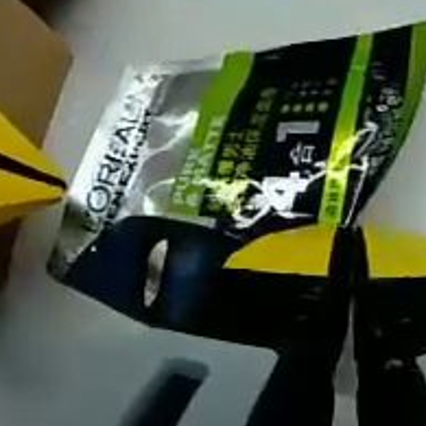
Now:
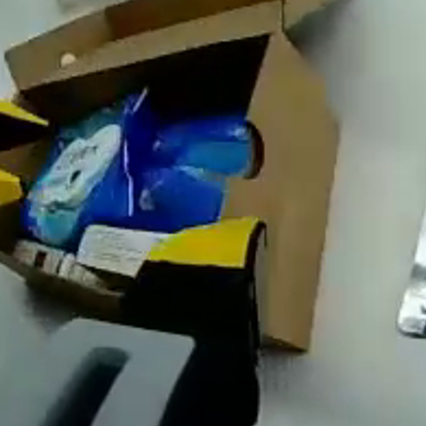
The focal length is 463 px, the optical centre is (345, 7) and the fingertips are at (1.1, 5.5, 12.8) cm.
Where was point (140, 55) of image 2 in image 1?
out of view
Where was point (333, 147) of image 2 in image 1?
[58, 81]
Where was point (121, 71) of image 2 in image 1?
out of view
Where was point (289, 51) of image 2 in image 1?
out of view
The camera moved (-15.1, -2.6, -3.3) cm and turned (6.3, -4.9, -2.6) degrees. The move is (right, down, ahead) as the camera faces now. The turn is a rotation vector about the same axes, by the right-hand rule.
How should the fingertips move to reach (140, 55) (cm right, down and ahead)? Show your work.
Match in image 1: out of view, so can't triangulate
Depth ~ 29.4 cm
Right of the camera ~ -14.0 cm
Down from the camera ~ 3.3 cm
From the fingertips = (right, down, depth) - fingertips = (-14.0, 3.3, 29.4) - (1.1, 5.5, 12.8) = (-15.1, -2.2, 16.6) cm
Would closing now pinch that exact spot? no
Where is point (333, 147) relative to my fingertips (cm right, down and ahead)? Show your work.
Match in image 1: (58, 81)
Lens distortion: too large to triangulate
Depth ~ 27.9 cm
Right of the camera ~ -0.8 cm
Down from the camera ~ 8.7 cm
From the fingertips = (right, down, depth) - fingertips = (-0.8, 8.7, 27.9) - (1.1, 5.5, 12.8) = (-1.9, 3.2, 15.1) cm
Would closing now pinch that exact spot? no
